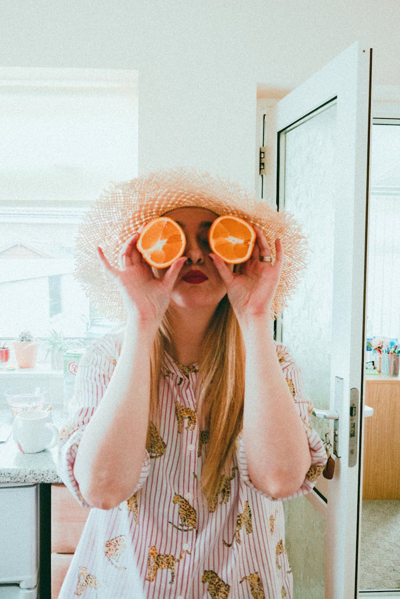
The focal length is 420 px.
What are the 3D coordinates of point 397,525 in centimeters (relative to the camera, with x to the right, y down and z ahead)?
(131, 150, 279)

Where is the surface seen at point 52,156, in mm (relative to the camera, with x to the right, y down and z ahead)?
(-659, -637, 1874)

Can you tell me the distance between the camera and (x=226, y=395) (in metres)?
0.91

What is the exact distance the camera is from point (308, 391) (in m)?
1.58

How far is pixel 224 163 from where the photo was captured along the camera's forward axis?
175cm

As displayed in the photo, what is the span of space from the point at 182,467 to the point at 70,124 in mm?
1600

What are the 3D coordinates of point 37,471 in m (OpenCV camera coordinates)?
(-0.54, 0.58, 1.41)

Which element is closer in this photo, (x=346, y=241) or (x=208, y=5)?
(x=346, y=241)

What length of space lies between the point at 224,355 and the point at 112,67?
1.37 metres

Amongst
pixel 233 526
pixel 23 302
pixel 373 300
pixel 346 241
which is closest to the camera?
pixel 233 526

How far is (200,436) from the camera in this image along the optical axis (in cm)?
90

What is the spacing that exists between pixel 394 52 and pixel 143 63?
103 cm

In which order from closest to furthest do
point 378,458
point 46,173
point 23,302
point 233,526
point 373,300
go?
1. point 233,526
2. point 46,173
3. point 23,302
4. point 378,458
5. point 373,300

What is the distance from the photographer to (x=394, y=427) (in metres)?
3.06

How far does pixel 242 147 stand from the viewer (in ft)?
5.77

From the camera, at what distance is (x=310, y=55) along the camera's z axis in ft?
5.71

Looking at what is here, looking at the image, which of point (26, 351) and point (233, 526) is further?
point (26, 351)

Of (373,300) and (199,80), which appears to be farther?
(373,300)

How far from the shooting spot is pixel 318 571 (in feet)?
4.70

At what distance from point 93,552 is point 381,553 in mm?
2190

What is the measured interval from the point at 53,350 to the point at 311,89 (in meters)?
1.70

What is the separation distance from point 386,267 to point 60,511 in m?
3.55

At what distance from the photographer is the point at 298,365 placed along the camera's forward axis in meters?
1.64
